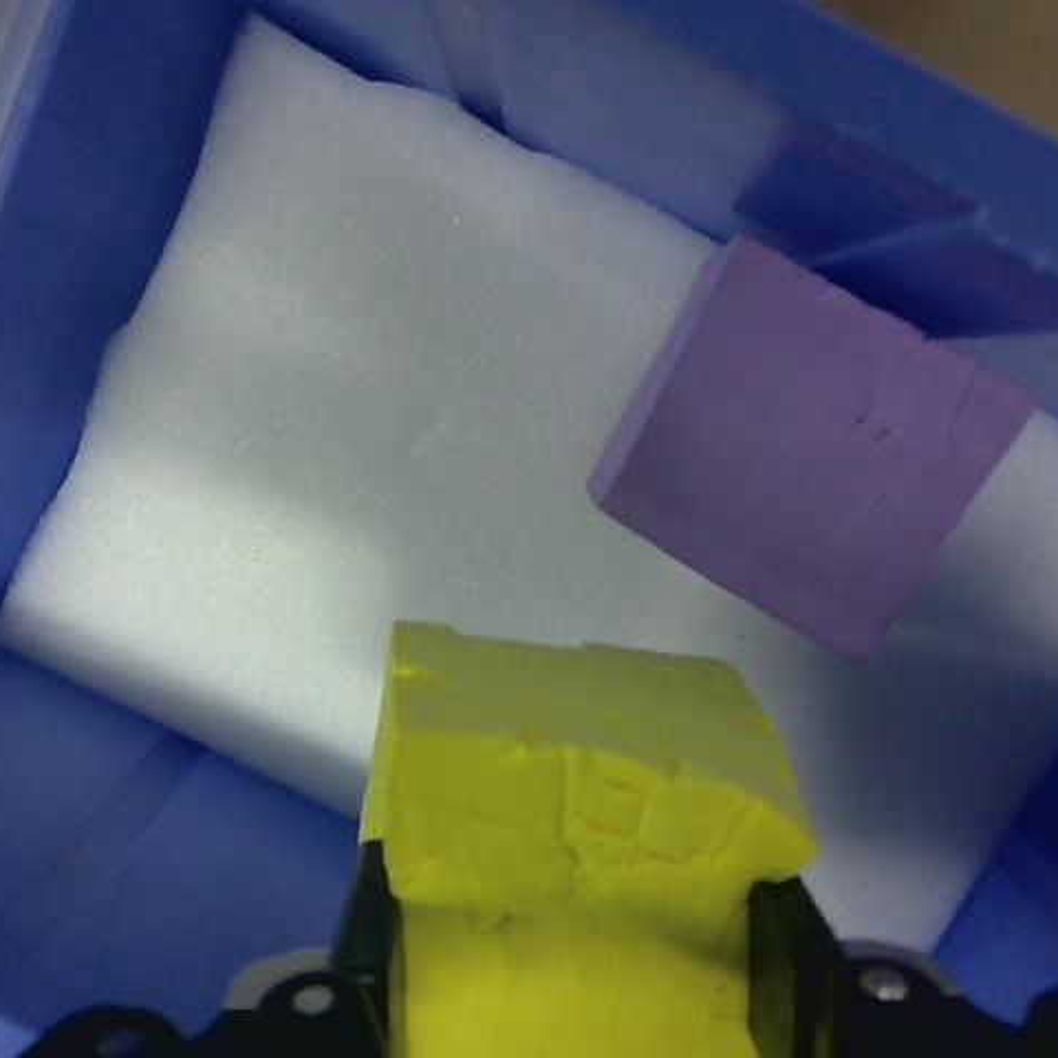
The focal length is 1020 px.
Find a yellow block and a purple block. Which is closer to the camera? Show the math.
Yellow block: at (580, 838), depth ≈ 13.1 cm
Purple block: at (812, 452), depth ≈ 18.4 cm
Compare the depths: 13.1 < 18.4
Answer: yellow block
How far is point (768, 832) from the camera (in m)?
0.132
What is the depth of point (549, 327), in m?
0.240
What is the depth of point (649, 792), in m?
0.131
